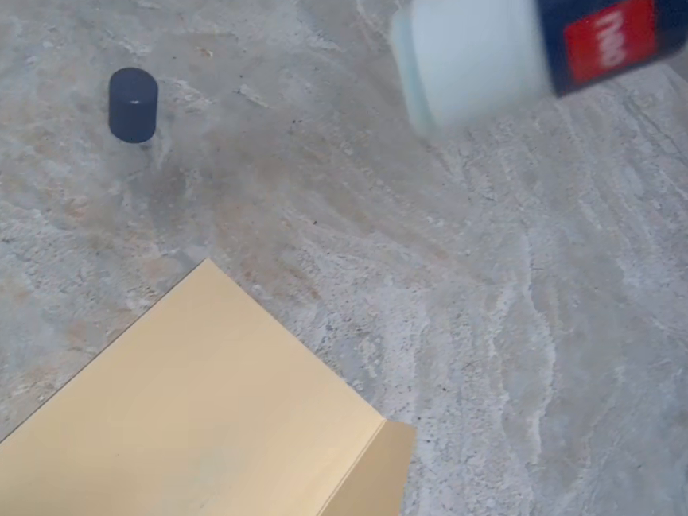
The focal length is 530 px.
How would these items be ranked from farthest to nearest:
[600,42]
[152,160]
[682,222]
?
[682,222] → [152,160] → [600,42]

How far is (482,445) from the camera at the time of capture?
0.851ft

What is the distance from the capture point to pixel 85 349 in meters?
0.208

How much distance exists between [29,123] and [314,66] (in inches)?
7.22

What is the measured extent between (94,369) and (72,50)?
0.192 metres

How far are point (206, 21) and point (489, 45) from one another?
30.4 cm

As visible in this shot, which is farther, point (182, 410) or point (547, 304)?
point (547, 304)

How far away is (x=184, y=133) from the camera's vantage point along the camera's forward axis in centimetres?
29.8

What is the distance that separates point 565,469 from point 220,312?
0.575ft

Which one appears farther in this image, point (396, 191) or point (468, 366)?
point (396, 191)

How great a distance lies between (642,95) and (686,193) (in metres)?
0.089

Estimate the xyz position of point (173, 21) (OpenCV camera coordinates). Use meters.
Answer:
(-0.111, -0.139, 0.347)

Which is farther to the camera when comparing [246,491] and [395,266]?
[395,266]

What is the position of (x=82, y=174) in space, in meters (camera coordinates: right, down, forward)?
(-0.134, -0.040, 0.257)

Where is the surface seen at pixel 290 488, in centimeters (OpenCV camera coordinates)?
(-2.2, 8.9, 21.1)

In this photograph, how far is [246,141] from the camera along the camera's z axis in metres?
0.311

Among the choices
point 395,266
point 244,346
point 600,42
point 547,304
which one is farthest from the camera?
point 547,304

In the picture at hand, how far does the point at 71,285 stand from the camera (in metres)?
0.221

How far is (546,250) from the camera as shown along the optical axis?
35.0 cm

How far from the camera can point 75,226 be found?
0.239m

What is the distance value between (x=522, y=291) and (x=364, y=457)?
14.0 cm

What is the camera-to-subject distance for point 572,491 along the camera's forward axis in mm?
265

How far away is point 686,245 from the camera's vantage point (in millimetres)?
400
